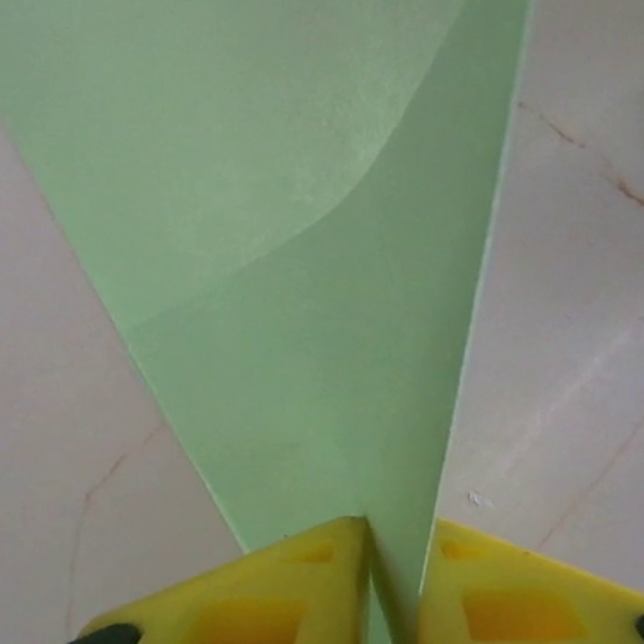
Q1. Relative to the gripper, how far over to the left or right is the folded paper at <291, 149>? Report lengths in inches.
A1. 0.6 to the left

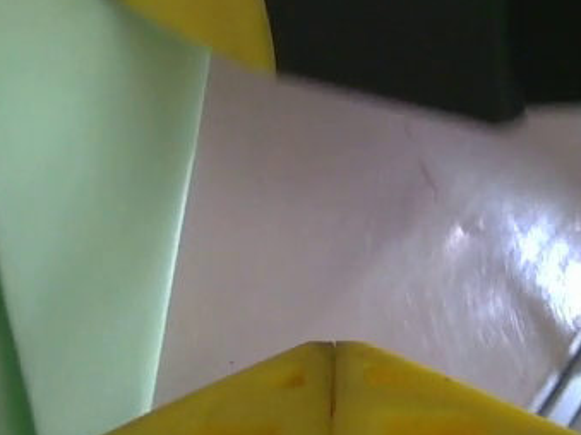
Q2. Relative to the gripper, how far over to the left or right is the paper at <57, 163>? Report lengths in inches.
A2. 1.8 to the left

